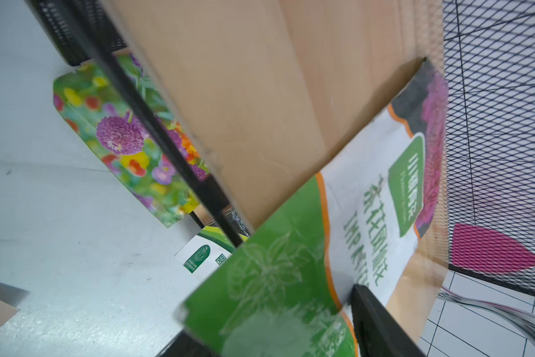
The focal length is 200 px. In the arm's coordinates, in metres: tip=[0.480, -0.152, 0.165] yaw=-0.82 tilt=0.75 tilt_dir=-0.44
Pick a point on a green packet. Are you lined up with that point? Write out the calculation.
Green packet: at (230, 315)
Where the gripper would land if lowered straight down: (192, 213)
Error right in the picture ~ -0.034 m (measured in the arm's xy plane; from this camera angle, the point appears right of the landing spot)
Error up in the picture ~ 0.026 m (measured in the arm's xy plane; from this camera angle, the point appears below the landing spot)
Picture right, in the arm's axes = (cos(yaw), sin(yaw)) = (cos(-0.82), sin(-0.82)) = (0.682, -0.731)
Picture up, in the arm's axes = (-sin(yaw), cos(yaw)) = (0.731, 0.682)
Move = error right * picture right + error up * picture up = -0.034 * (0.682, -0.731) + 0.026 * (0.731, 0.682) = (-0.004, 0.043) m
New position = tip + move = (0.480, -0.152) + (-0.004, 0.043) = (0.476, -0.109) m
Distance to move = sqrt((-0.004)**2 + 0.043**2) = 0.043 m
Lined up (within 0.02 m)? 0.043 >= 0.02, so no
